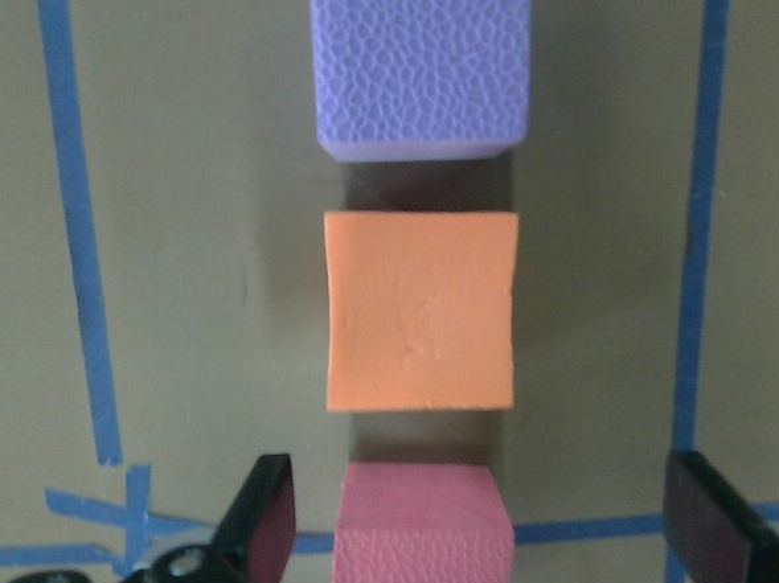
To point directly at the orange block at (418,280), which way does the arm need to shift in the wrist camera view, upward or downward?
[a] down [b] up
b
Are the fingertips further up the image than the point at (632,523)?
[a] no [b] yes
b
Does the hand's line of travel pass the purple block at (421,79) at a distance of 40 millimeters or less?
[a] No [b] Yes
a
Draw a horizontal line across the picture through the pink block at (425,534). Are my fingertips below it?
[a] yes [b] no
b
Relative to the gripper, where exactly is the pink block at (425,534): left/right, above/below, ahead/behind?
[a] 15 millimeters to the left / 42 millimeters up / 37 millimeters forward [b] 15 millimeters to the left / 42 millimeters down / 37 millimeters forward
b
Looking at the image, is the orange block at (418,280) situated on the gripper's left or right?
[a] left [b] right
a
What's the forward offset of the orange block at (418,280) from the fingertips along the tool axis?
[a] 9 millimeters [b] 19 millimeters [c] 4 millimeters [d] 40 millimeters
d
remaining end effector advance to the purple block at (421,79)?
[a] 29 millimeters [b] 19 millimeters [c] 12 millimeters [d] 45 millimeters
a
